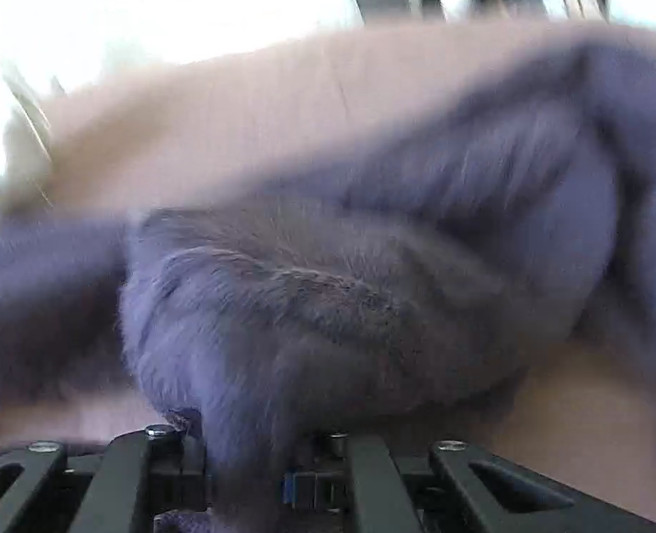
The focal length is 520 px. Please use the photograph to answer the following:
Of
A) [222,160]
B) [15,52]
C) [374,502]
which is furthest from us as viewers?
[15,52]

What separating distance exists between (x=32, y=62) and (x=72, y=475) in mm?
834

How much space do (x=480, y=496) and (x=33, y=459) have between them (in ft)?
0.23

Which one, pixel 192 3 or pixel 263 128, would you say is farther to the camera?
pixel 192 3

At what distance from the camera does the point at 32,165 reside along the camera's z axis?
14.28 inches

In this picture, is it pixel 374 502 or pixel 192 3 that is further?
pixel 192 3

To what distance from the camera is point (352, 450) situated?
91 millimetres

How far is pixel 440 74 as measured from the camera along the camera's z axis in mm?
438

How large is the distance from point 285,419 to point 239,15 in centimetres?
75.2

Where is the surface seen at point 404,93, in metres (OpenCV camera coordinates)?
(0.066, -0.143, 0.424)

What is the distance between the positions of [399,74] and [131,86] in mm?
268

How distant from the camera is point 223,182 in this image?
0.38m

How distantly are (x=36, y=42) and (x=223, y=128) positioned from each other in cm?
50.4

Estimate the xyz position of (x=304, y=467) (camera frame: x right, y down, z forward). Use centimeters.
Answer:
(-0.4, 3.8, 9.6)

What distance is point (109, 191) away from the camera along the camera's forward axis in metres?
0.39

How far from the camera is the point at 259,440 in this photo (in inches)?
4.03

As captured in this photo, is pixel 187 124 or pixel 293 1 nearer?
pixel 187 124

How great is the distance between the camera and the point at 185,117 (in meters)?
0.44

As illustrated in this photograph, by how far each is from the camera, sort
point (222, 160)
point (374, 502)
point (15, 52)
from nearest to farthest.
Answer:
point (374, 502), point (222, 160), point (15, 52)

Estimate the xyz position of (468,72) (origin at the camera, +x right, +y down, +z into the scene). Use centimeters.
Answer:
(12.8, -16.9, 43.7)

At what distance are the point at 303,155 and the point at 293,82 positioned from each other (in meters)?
0.11

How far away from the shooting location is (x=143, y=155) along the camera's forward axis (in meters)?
0.41

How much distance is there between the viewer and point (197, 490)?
89 millimetres
